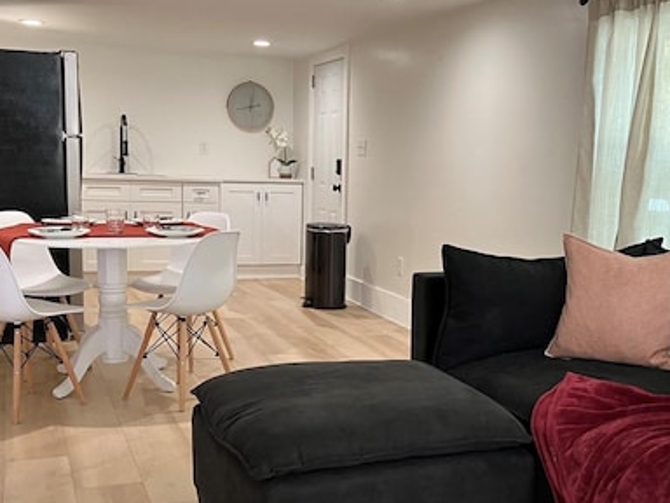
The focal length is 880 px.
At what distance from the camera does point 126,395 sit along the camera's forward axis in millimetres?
4253

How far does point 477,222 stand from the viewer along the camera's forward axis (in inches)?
212

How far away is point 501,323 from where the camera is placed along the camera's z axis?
316 centimetres

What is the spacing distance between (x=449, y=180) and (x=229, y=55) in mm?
3656

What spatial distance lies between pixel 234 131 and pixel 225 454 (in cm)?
671

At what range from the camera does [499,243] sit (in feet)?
16.9

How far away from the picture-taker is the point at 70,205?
550 centimetres

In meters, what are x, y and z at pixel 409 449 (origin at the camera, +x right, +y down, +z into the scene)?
(0.20, 0.52, 2.28)

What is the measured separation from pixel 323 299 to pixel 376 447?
15.5 ft

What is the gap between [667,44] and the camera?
3788 millimetres

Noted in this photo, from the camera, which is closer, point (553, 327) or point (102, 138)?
point (553, 327)

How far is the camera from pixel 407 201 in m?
6.39

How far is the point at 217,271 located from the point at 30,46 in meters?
4.96

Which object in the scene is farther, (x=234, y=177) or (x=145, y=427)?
(x=234, y=177)

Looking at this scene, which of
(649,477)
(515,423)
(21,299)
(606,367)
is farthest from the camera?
(21,299)

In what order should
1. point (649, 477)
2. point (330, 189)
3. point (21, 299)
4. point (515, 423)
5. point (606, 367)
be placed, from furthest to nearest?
point (330, 189)
point (21, 299)
point (606, 367)
point (515, 423)
point (649, 477)

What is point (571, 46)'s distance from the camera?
14.7 ft

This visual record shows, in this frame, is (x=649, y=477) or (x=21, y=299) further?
(x=21, y=299)

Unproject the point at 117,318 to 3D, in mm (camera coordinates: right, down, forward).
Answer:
(-1079, 339, 4479)

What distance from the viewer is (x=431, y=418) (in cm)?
236

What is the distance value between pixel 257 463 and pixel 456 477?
55 cm

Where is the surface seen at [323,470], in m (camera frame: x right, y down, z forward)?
(-0.03, 0.56, 2.23)

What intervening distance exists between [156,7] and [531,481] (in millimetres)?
4529
